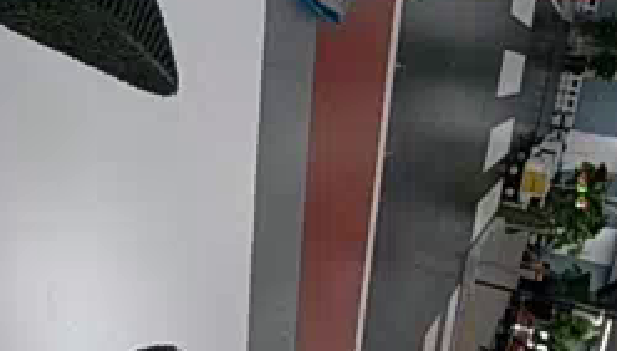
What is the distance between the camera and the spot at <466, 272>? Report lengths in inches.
Roughly 260.4in.
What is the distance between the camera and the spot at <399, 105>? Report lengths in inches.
Roughly 129.5in.
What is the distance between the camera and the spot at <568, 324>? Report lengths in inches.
Roughly 412.8in.
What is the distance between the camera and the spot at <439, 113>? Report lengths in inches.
Roughly 162.0in.
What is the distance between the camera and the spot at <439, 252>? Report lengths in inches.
Roughly 201.1in.
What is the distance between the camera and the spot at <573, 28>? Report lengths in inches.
Roughly 474.1in.
